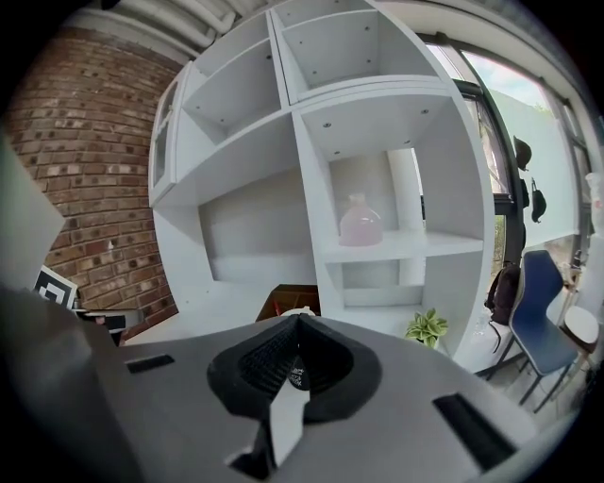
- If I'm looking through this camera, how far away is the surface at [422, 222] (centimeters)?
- Roughly 39.1 cm
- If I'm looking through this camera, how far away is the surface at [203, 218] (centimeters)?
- Roughly 77.4 cm
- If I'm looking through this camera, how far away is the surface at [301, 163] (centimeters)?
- Roughly 19.8 cm
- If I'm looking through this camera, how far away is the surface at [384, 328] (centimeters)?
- Roughly 30.5 cm
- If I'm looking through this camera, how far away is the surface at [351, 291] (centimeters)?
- Roughly 43.0 cm
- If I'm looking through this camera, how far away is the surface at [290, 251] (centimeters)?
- Roughly 60.9 cm
